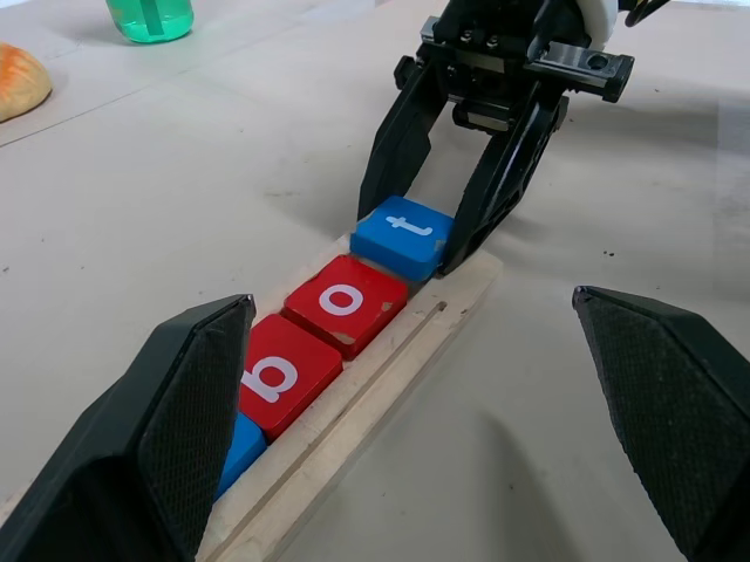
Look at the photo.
> need width of the small red square block seen at (349, 301)
(Unit: cm) Number only.
3.1
> How far is the small red square block seen at (349, 301) from me, looking through this camera (cm)? Number only.
15.4
